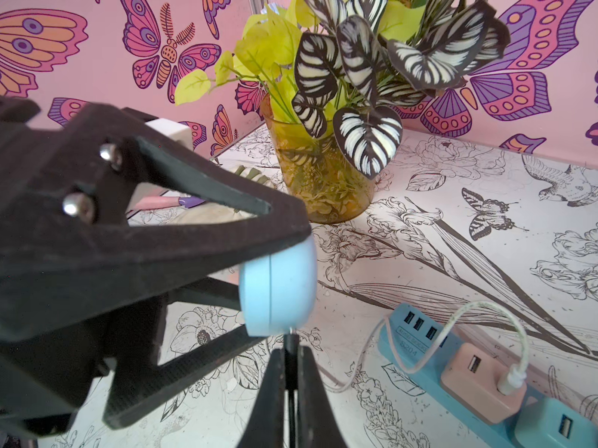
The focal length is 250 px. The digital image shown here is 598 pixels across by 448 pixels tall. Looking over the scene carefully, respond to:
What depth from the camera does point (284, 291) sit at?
0.08 metres

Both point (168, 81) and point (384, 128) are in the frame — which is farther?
point (168, 81)

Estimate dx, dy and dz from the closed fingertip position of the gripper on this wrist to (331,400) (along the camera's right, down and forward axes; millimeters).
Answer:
(34, 112, 156)

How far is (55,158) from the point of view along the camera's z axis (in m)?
0.06

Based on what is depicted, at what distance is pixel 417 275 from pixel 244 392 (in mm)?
237

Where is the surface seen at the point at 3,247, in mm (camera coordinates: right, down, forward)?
(-50, 4, 41)

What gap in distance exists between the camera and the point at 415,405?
0.24 metres

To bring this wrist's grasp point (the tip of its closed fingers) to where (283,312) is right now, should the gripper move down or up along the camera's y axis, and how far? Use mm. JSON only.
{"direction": "up", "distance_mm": 22}

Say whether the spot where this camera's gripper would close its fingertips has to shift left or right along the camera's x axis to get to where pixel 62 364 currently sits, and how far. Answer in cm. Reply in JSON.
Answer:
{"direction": "left", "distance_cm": 6.7}

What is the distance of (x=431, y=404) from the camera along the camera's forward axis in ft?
0.78

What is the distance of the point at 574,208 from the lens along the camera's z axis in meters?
0.35

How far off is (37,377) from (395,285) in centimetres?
31.8

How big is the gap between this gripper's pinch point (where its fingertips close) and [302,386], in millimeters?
21

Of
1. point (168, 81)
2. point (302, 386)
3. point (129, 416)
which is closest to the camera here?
point (302, 386)

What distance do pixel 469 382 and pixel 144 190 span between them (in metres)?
0.23

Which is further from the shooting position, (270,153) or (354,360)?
(270,153)

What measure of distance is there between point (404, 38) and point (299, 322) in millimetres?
233

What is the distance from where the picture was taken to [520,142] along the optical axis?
0.45m

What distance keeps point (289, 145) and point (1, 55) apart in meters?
0.47

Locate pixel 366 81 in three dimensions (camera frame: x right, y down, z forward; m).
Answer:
(0.048, -0.096, 0.183)

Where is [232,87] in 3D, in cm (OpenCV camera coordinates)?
(-17.9, -34.1, 66.1)

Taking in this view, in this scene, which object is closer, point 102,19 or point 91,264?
point 91,264

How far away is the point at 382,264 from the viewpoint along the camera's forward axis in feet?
1.11

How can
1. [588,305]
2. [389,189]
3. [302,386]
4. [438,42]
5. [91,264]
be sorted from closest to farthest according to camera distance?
1. [91,264]
2. [302,386]
3. [438,42]
4. [588,305]
5. [389,189]

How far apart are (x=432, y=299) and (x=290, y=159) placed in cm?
23.5

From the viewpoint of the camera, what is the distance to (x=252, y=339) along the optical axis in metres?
0.12

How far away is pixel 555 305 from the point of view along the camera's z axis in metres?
0.28
